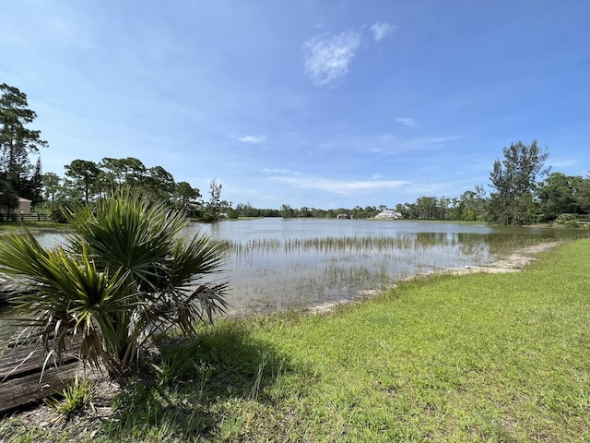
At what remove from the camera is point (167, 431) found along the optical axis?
6.97 ft

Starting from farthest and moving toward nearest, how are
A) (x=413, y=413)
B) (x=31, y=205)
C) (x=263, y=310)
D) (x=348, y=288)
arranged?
(x=31, y=205) > (x=348, y=288) > (x=263, y=310) > (x=413, y=413)

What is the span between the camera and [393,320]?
478 centimetres

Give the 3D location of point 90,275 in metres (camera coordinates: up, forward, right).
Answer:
(-0.47, 2.25, -1.79)

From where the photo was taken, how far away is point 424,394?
2621 mm

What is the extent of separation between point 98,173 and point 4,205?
75.5 feet

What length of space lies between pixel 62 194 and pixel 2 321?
39.5 metres

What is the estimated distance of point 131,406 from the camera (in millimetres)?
2410

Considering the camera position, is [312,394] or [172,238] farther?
[172,238]

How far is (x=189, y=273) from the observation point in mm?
3199

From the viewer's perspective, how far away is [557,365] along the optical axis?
3129 millimetres

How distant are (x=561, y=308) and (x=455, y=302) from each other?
1836 mm

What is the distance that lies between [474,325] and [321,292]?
443 centimetres

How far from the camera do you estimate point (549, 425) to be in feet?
7.23

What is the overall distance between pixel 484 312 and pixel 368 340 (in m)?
2.87

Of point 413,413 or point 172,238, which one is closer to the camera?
point 413,413

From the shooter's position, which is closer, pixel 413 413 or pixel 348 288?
pixel 413 413

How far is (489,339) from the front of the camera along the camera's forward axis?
3.85 m

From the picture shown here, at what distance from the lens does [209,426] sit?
7.26 ft

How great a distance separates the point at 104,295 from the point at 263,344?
92.1 inches

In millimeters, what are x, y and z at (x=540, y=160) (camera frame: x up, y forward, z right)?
(12455, 52062, 49912)

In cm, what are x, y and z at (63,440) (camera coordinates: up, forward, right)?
(-173, 202, -183)

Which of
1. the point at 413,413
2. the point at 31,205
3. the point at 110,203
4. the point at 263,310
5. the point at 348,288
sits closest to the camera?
the point at 413,413
